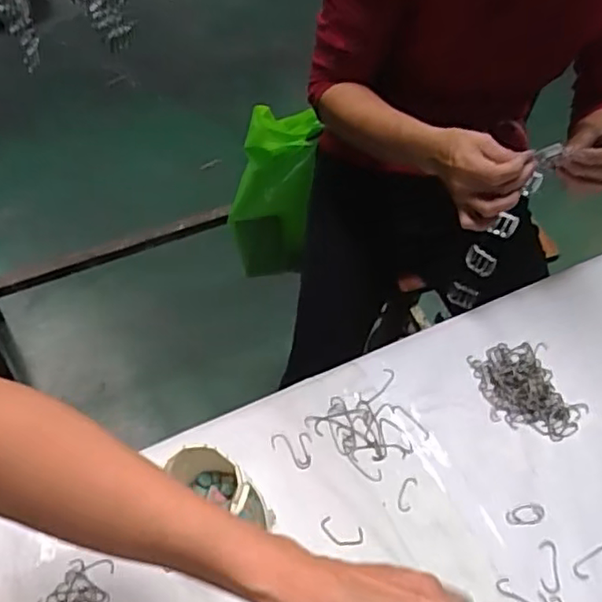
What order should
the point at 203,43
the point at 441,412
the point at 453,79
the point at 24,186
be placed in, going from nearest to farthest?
the point at 441,412 < the point at 453,79 < the point at 24,186 < the point at 203,43

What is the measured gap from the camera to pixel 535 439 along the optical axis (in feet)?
2.123

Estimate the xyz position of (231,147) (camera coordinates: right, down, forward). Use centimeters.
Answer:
(-22.4, -49.5, 204.4)

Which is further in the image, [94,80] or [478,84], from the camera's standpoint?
[94,80]

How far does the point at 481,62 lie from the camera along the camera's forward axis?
84.4cm

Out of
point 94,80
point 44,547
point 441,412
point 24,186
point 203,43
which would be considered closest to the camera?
point 44,547

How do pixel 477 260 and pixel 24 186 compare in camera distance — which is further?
pixel 24 186

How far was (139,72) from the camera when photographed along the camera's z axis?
2143mm

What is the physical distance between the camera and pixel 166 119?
2.112 meters

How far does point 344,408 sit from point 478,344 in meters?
0.175

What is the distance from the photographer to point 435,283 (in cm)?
99.3

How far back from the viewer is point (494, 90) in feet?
2.883

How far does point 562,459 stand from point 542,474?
0.031 meters

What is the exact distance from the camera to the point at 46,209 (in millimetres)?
1742

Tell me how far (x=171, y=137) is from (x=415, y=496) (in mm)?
1703

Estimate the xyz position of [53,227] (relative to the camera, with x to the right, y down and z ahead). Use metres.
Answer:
(-0.676, -0.200, 1.719)

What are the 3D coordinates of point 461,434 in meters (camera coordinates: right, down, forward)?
(0.163, 0.136, 0.643)

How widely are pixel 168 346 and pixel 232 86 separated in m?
1.041

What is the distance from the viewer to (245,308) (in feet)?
5.198

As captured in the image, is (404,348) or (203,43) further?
(203,43)

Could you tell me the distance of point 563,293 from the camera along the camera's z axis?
767 millimetres

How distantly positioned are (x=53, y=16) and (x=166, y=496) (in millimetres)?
2241

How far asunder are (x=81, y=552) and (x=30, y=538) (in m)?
0.049
